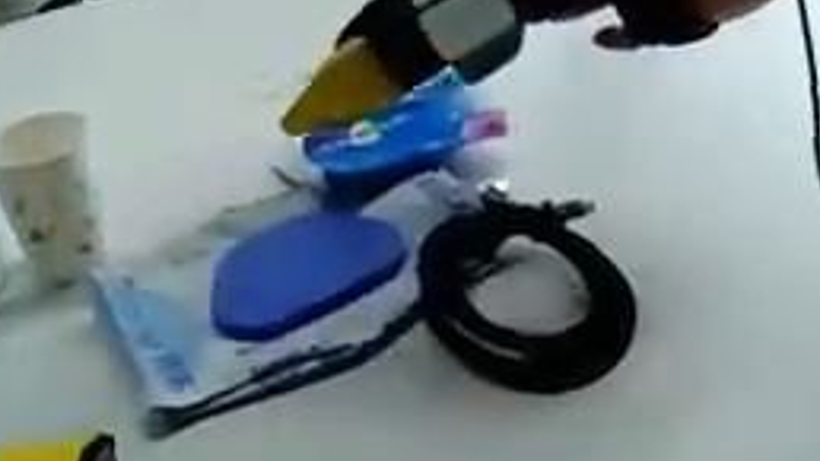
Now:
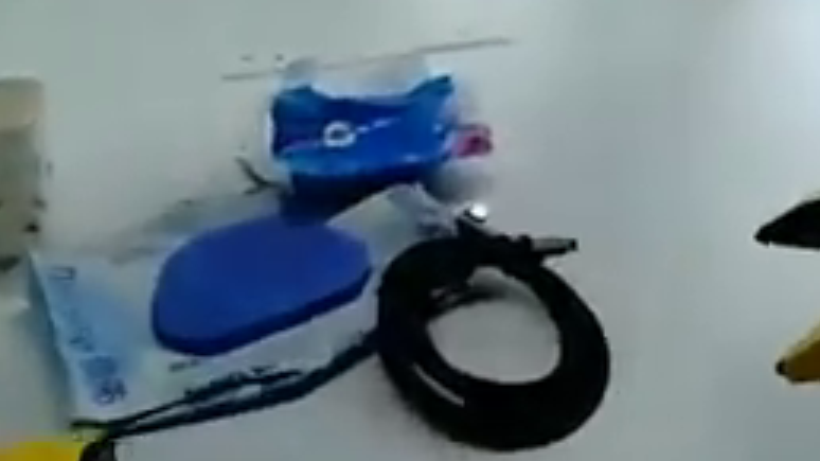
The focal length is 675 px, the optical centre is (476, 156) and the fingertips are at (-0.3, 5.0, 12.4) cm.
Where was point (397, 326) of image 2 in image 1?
[439, 295]
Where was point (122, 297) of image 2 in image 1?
[181, 297]
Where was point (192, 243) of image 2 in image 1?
[240, 243]
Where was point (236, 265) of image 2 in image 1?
[283, 259]
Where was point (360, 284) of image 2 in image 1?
[399, 262]
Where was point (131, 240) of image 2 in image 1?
[185, 245]
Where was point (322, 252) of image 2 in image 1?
[360, 239]
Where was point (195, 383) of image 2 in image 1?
[259, 364]
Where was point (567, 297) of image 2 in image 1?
[591, 253]
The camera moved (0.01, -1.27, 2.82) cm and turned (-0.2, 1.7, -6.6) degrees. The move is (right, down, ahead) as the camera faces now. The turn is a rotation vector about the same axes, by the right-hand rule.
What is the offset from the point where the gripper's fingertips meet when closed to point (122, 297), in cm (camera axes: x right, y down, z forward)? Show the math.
Same point in image 1: (181, 297)
Lens distortion: too large to triangulate
Depth ≈ 27.8 cm
Right of the camera ≈ -16.5 cm
Down from the camera ≈ 6.5 cm
Offset = (right, down, depth) - fingertips = (-16.5, 6.5, 27.8) - (-0.3, 5.0, 12.4) = (-16.2, 1.5, 15.4) cm
If I closed now, would that point be between the fingertips? no
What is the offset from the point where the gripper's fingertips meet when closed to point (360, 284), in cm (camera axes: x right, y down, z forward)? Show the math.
Same point in image 1: (399, 262)
Lens distortion: small
With the camera's turn undone = (399, 262) rotated by (0.2, -1.7, 6.6) degrees = (367, 249)
Parallax in y = 249 - 284 = -35 px
Pixels from centre = 249 - 156 = 93 px
Depth = (focal length × move down - pixels from centre × move ahead) / parallax = (675 × (-1.27) - 93 × 2.82) / (-35) = (-857.25 - 262.26) / (-35) = -1119.51 / (-35) = 32.0 cm
Right of the camera ≈ -5.6 cm
Down from the camera ≈ 6.2 cm
Offset = (right, down, depth) - fingertips = (-5.6, 6.2, 32.0) - (-0.3, 5.0, 12.4) = (-5.3, 1.2, 19.6) cm
If I closed now, would that point be between the fingertips? no
